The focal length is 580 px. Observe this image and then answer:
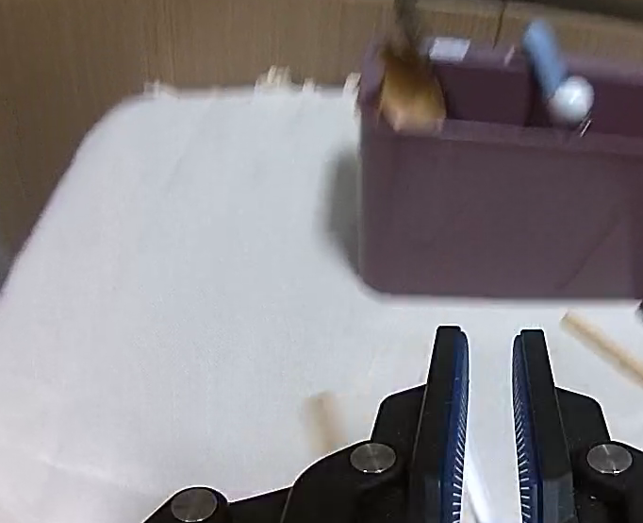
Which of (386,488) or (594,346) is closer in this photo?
(386,488)

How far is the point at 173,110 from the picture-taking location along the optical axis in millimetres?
425

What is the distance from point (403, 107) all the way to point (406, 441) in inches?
8.56

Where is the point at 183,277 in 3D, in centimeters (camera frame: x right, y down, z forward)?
(-7.6, 1.0, 31.1)

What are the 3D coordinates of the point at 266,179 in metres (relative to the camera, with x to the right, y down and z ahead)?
(-0.036, -0.051, 0.370)

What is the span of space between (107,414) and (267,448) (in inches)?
3.03

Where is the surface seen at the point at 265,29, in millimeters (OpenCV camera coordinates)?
(-48, -167, 406)

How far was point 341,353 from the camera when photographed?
0.277 m

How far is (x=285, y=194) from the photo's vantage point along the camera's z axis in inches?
14.16

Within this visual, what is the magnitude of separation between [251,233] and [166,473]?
0.150 meters

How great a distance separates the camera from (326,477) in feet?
0.264

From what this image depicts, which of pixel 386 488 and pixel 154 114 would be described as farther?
pixel 154 114

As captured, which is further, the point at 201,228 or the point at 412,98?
the point at 201,228

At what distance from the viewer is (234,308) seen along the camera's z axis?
0.296m

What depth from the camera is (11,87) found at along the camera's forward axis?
0.465 meters

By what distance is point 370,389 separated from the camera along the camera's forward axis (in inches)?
10.30

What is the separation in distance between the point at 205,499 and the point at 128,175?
0.325 meters

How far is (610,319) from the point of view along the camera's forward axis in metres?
0.284

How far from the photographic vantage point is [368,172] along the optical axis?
9.89 inches

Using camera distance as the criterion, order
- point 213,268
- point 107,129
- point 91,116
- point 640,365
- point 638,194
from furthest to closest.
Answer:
1. point 91,116
2. point 107,129
3. point 213,268
4. point 640,365
5. point 638,194

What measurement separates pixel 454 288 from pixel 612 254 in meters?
0.083

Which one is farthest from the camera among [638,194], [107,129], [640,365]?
[107,129]

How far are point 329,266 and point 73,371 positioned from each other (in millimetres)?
149
